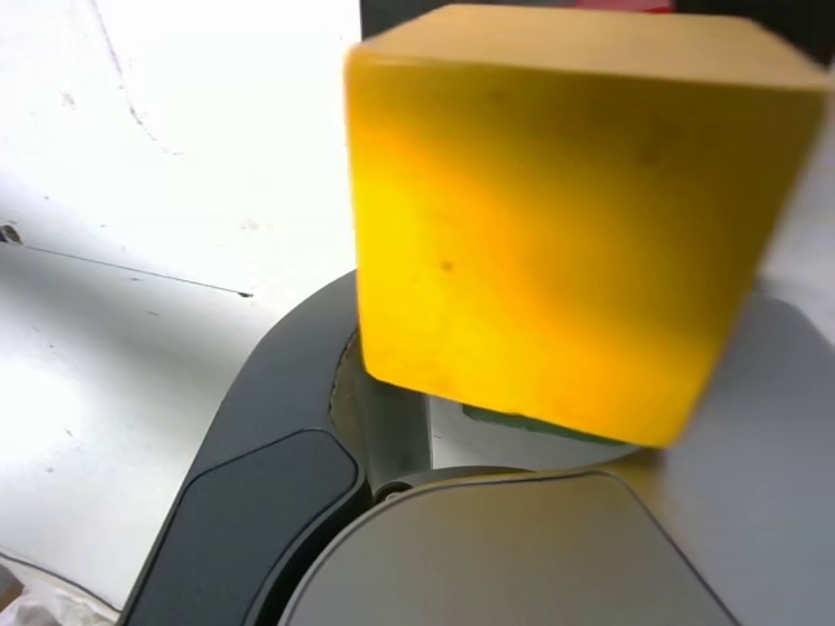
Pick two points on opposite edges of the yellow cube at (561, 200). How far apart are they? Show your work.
Real size: about 3.8 cm
Edge pixels: (350, 149), (762, 250)
Size in pixels = sqrt((762 - 350)^2 + (250 - 149)^2) = 424 px
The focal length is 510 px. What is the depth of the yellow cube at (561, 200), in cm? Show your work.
Distance = focal length * real size / size in pixels = 510 * 3.8 / 424 = 4.6 cm
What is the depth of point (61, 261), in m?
0.210
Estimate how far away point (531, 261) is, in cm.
5.1
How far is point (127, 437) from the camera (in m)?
0.285
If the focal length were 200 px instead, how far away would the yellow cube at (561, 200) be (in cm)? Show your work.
Distance = focal length * real size / size in pixels = 200 * 3.8 / 424 = 1.8 cm
